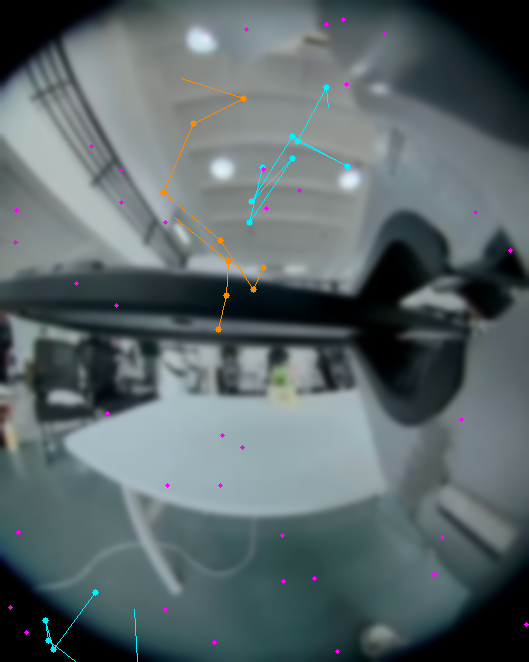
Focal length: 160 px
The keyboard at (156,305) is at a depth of 6.1cm.
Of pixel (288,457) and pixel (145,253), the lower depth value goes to pixel (288,457).
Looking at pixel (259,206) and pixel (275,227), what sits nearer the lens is pixel (259,206).
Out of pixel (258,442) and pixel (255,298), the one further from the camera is pixel (258,442).
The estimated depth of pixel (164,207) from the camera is 254.4cm.
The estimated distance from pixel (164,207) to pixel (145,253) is 153.1cm.
